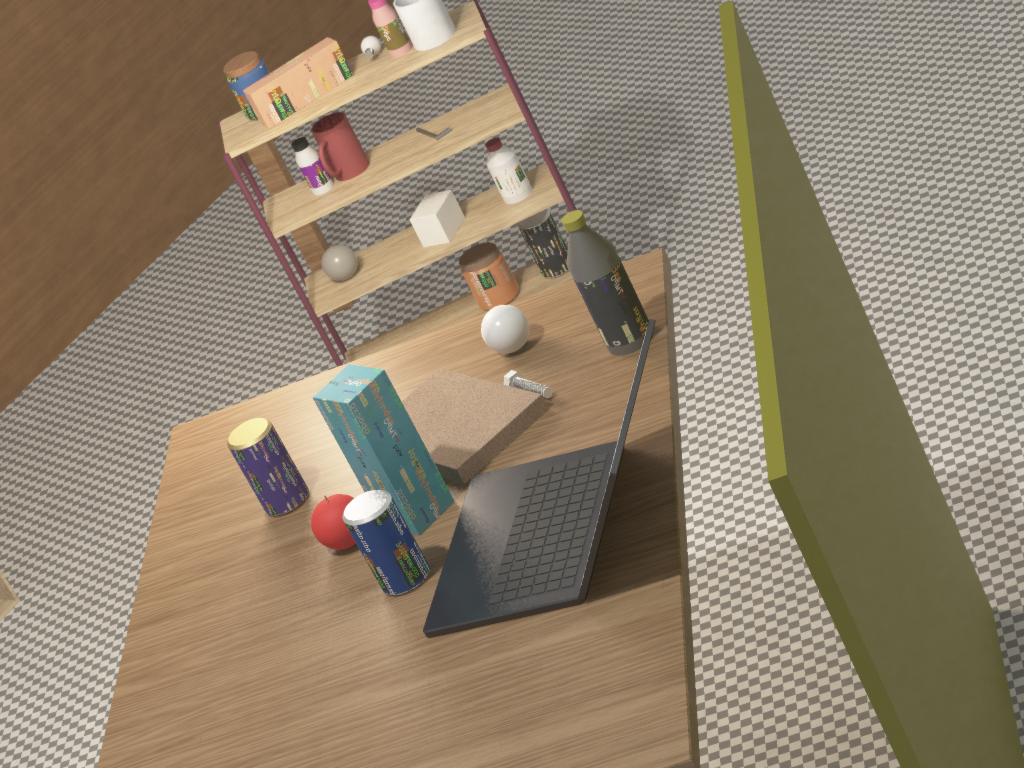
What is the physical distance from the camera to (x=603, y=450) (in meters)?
3.593

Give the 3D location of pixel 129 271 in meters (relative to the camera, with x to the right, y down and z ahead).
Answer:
(-0.887, -0.261, 6.618)

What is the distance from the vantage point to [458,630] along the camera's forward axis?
11.198 feet

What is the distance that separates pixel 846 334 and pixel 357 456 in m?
0.665

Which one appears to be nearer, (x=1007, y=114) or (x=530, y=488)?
(x=530, y=488)

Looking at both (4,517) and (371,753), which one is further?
(4,517)

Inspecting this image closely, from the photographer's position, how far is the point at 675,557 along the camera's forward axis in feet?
11.007

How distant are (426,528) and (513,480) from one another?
0.128 metres

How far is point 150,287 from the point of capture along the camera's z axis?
656.0 cm

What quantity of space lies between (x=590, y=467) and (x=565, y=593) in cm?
25.1

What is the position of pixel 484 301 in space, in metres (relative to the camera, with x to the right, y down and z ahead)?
(-0.052, -0.155, 5.346)

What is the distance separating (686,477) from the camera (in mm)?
4975

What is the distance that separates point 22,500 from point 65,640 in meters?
0.624

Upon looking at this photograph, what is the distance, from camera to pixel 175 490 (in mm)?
4001

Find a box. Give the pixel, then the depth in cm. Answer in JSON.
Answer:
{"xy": [469, 420], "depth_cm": 376.6}

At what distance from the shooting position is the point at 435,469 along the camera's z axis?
11.933 feet

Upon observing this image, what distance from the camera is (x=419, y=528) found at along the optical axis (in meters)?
3.629

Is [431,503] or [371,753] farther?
[431,503]
